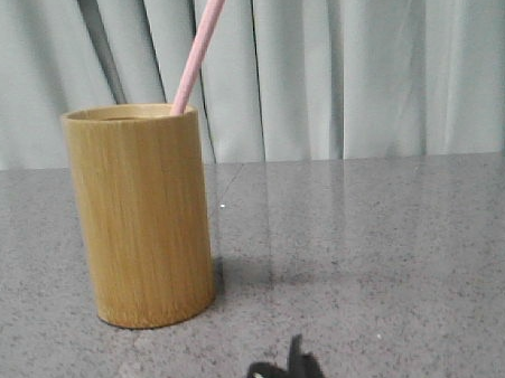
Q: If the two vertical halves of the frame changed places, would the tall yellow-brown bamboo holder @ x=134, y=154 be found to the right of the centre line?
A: yes
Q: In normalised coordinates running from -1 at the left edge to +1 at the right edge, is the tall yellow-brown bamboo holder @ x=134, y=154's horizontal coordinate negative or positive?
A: negative
